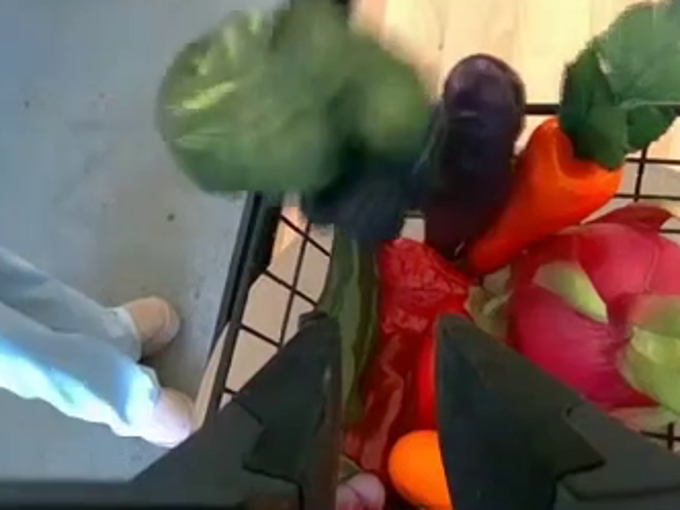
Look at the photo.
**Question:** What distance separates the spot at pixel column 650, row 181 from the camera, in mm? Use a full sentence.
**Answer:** The spot at pixel column 650, row 181 sits 385 millimetres from the camera.

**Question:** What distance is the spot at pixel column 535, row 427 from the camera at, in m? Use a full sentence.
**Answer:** The spot at pixel column 535, row 427 sits 0.070 metres from the camera.

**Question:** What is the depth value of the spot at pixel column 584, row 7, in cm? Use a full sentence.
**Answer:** The z-distance from the camera to the spot at pixel column 584, row 7 is 44.3 centimetres.

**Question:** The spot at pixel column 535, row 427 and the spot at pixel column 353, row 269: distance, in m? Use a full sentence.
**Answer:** The estimated distance from the spot at pixel column 353, row 269 to the spot at pixel column 535, row 427 is 0.255 metres.

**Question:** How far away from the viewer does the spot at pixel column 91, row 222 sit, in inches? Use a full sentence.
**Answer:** Along the camera's viewing axis, the spot at pixel column 91, row 222 is 60.5 inches out.

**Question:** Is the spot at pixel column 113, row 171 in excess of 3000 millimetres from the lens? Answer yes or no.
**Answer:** No.

